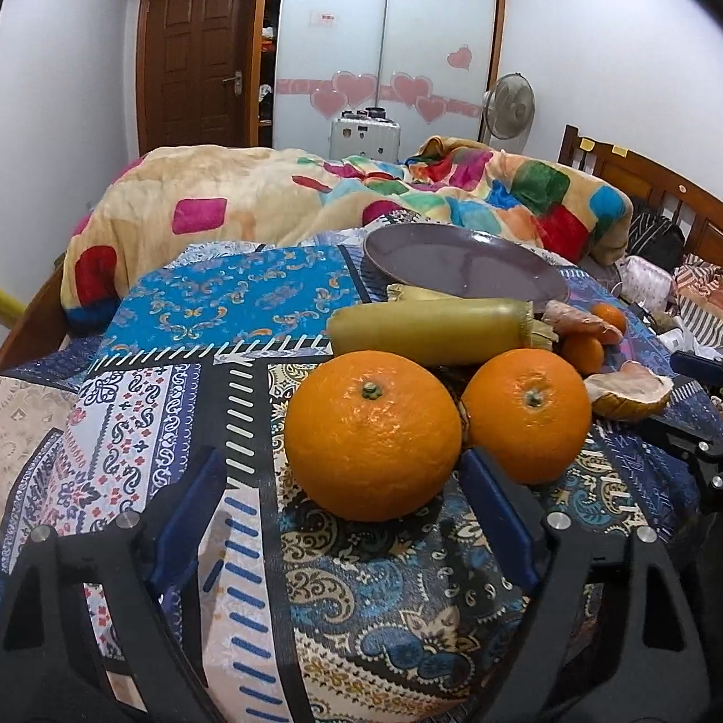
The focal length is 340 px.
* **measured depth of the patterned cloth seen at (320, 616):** 94 millimetres
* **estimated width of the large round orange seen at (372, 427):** 61 millimetres
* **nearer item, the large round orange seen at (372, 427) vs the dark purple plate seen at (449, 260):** the large round orange
